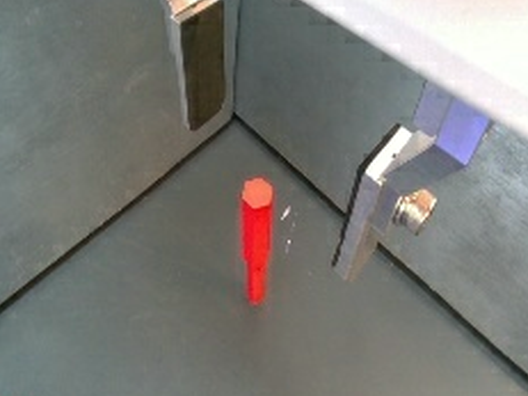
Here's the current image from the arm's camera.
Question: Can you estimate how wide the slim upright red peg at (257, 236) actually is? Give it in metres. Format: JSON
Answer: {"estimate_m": 0.022}

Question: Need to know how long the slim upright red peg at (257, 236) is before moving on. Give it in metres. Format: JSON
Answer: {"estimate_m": 0.101}

